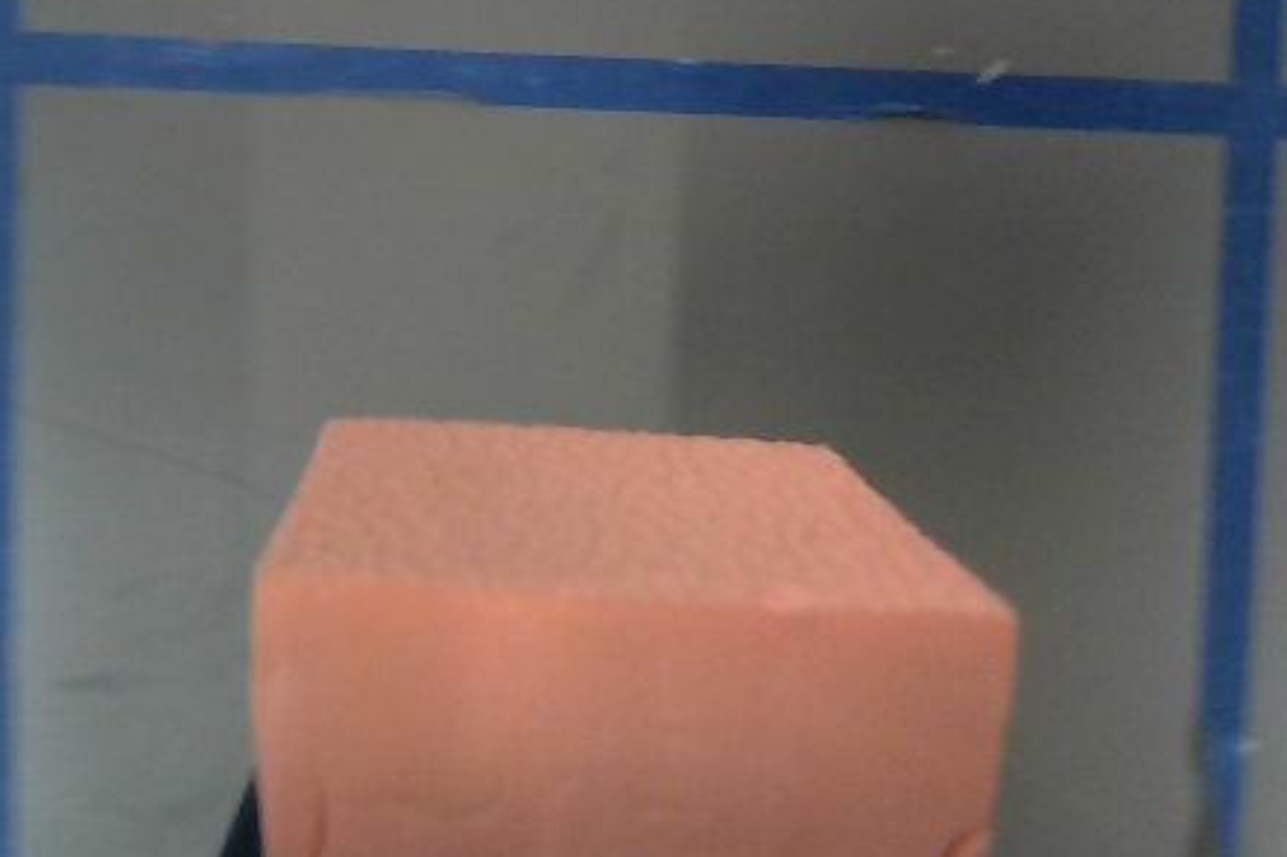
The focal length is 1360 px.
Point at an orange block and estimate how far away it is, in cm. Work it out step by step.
Position in the image: (633, 715)
Edge pixels: (255, 715), (1004, 715)
Span in the image = 1004 - 255 = 749 px
Actual span ≈ 5.8 cm
Distance from the camera = focal length × actual span / span in the image = 1360 × 5.8 / 749 = 10.5 cm
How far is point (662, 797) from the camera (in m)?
0.106
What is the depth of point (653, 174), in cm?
25.4
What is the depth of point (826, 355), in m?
0.256
